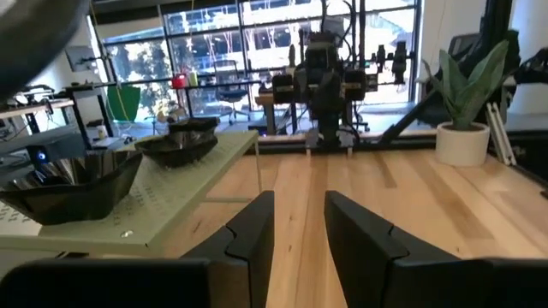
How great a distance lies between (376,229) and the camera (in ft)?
0.236

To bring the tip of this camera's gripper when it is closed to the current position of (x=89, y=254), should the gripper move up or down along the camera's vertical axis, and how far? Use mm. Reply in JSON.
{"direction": "down", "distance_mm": 64}

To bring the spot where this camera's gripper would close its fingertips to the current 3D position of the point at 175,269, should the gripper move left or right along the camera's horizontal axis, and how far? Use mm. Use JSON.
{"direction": "left", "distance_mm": 23}

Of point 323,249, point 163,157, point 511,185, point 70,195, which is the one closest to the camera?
point 70,195

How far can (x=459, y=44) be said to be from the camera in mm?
2133

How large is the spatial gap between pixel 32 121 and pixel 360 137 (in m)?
4.218

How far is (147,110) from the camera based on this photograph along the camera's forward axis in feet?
15.552

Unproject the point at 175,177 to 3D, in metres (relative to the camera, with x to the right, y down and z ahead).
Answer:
(-0.115, 0.023, 0.317)

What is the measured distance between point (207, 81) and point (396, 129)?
164.65 inches

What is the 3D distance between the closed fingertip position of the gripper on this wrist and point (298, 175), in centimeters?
51.6

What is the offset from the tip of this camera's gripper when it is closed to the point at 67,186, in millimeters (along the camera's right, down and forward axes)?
(-171, 4, 102)

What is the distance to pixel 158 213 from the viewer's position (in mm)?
240

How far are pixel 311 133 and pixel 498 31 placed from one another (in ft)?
1.575

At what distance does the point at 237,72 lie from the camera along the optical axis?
14.260ft

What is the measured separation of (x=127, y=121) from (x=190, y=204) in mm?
5110

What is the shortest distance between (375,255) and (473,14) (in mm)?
4429

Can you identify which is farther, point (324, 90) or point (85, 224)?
point (324, 90)

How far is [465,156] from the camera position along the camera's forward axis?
0.574m

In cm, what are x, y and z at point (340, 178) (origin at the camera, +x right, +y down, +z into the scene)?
(13.7, 4.5, 58.7)

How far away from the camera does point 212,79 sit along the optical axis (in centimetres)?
445.1

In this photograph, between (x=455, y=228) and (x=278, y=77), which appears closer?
(x=455, y=228)

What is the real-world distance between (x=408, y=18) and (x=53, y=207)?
4.198 meters

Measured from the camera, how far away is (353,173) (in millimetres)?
605

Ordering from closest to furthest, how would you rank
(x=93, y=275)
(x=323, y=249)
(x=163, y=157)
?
(x=93, y=275) → (x=163, y=157) → (x=323, y=249)

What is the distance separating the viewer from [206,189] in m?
0.292

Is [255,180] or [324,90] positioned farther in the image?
[255,180]

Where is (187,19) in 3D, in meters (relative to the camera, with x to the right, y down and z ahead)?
(-1.351, -2.122, 4.243)
